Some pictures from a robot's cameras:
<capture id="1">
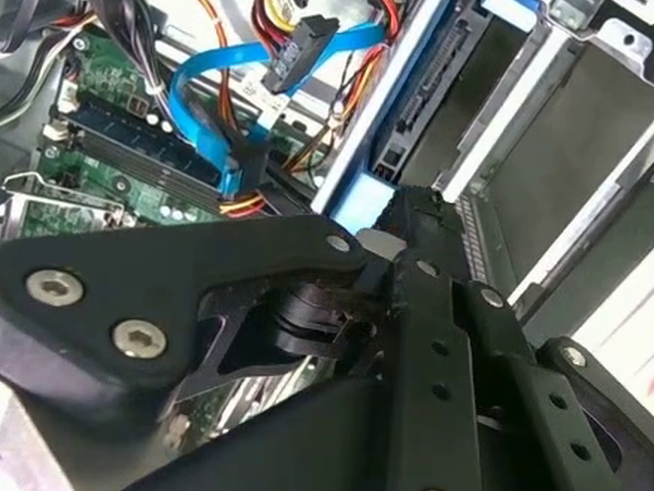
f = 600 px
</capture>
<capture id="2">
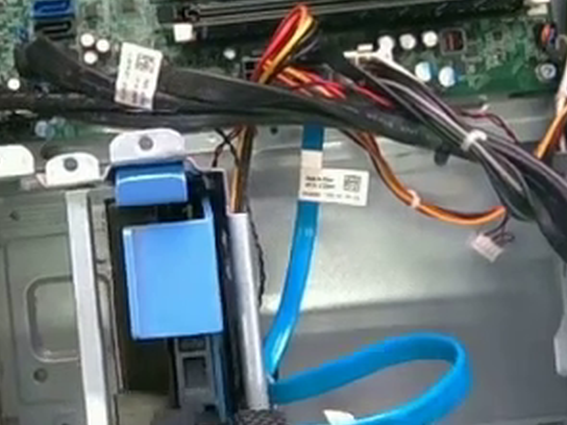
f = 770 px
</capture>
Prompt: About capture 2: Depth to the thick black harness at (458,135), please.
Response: 26.1 cm

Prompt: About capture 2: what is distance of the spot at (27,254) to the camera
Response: 32.1 cm

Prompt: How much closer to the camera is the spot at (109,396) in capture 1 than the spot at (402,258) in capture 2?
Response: 27.8 cm

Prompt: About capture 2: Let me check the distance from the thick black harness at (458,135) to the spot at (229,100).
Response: 7.7 cm

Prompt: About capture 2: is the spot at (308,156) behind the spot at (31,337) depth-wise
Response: no

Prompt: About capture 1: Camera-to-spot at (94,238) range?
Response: 8.4 cm

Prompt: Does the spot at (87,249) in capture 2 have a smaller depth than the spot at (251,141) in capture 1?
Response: yes

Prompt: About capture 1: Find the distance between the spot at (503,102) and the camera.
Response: 19.0 cm

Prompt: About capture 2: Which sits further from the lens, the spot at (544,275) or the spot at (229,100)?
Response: the spot at (544,275)

